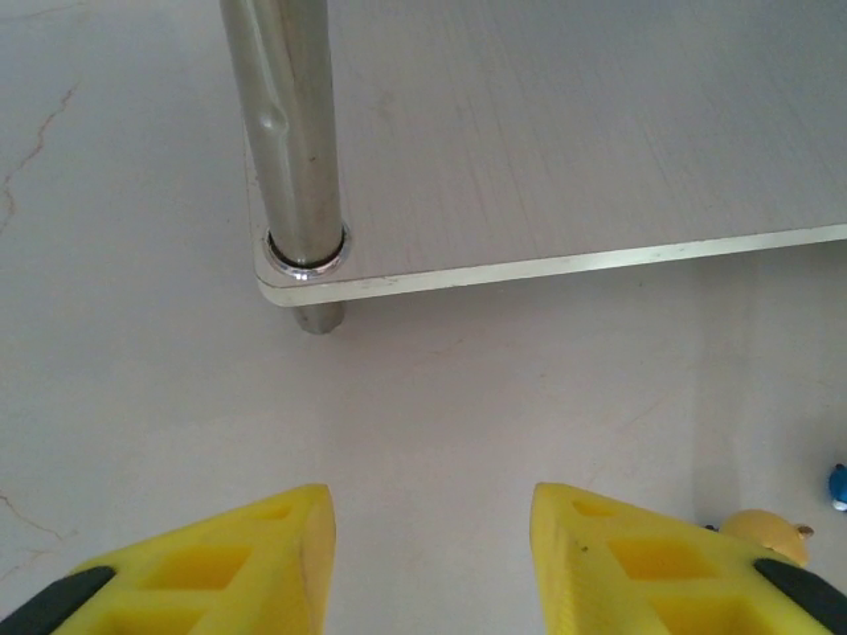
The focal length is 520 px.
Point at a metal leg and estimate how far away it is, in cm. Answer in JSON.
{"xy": [278, 39], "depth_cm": 11.4}
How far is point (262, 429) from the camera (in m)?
0.23
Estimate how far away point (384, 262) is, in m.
0.19
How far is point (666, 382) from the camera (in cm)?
25.6
